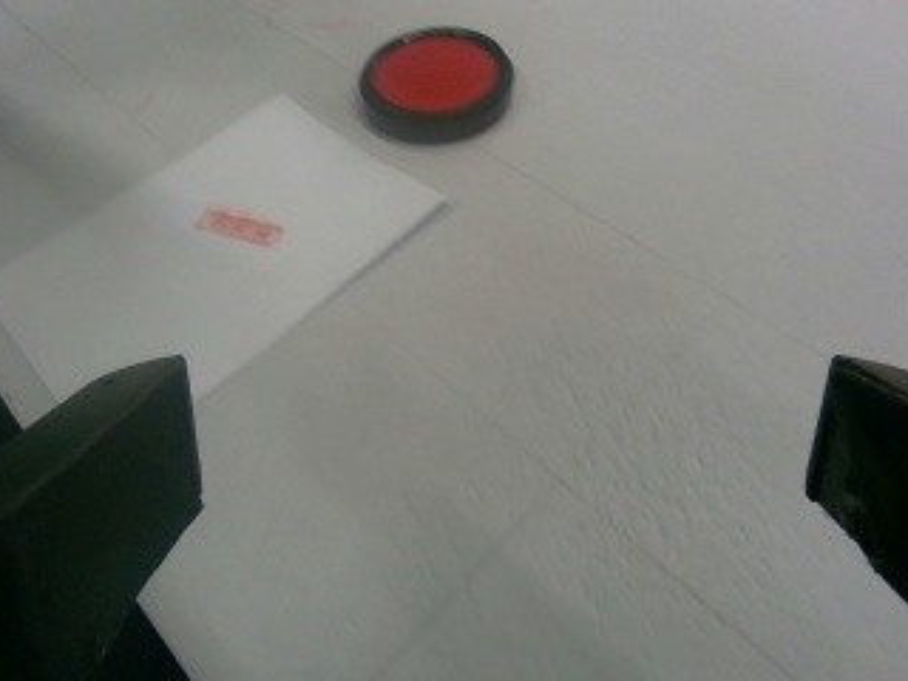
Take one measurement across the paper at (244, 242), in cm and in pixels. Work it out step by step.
True size ≈ 14.9 cm
Opposite edges: (38, 372), (372, 162)
Apparent size = √((372 − 38)² + (372 − 162)²) = 395 px
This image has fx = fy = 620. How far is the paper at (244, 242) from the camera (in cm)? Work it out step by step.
Distance = focal length × true size ÷ apparent size = 620 × 14.9 ÷ 395 = 23.4 cm
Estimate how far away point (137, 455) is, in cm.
7.5
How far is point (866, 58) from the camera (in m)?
0.286
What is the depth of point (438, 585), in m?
0.168
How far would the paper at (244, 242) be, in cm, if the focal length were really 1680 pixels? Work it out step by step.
Distance = focal length × true size ÷ apparent size = 1680 × 14.9 ÷ 395 = 63.4 cm
